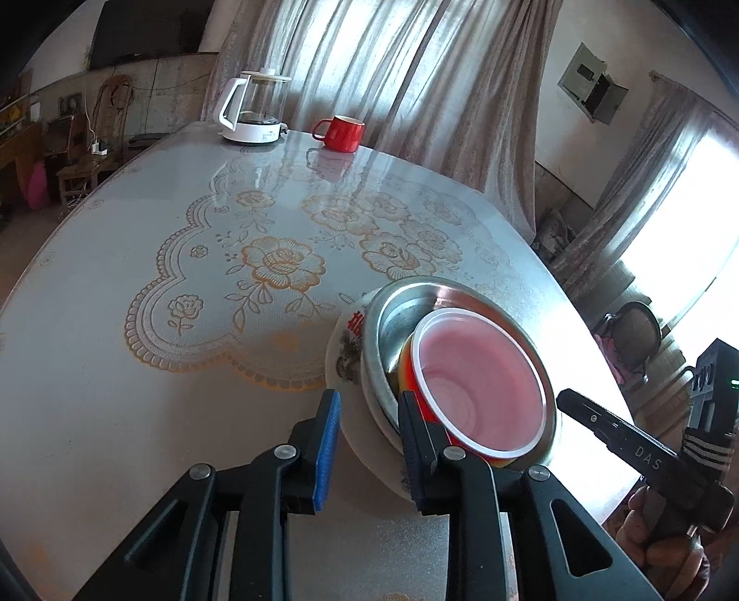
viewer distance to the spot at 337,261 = 0.315 metres
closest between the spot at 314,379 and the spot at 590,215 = the spot at 314,379
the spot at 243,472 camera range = 0.070 metres
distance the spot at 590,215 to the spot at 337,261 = 2.840 metres
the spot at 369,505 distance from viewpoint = 0.161 metres
